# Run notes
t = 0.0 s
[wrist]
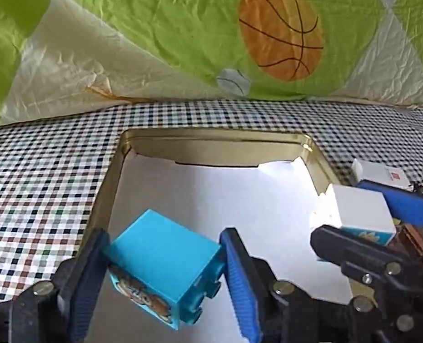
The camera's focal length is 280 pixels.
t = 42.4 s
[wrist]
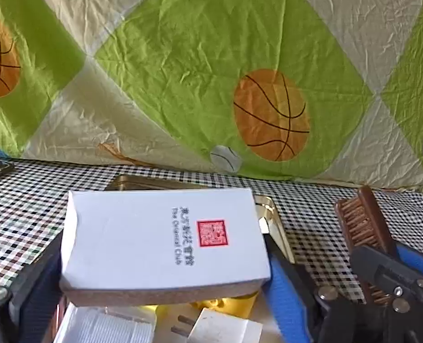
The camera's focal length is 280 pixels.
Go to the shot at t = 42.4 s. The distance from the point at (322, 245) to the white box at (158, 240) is 31cm.
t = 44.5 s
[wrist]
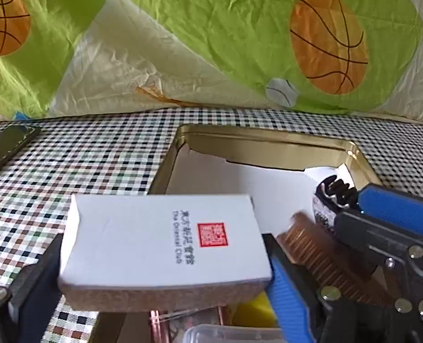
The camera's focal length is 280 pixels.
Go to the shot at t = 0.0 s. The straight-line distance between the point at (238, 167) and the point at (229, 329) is 18cm.
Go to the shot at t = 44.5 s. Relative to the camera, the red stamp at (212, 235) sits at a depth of 10cm.
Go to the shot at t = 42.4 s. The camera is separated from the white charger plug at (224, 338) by 16cm.
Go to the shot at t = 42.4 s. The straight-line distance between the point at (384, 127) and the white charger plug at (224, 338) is 55cm.
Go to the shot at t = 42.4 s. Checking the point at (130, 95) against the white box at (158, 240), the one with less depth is the white box at (158, 240).
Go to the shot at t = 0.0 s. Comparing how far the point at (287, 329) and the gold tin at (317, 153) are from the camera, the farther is the gold tin at (317, 153).
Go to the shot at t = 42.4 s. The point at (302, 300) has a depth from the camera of 8cm.
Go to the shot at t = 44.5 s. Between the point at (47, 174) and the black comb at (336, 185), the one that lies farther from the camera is the point at (47, 174).
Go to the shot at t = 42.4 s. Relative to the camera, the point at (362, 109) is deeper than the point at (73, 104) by 7cm.
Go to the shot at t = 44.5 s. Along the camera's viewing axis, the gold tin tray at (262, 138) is 29cm out.
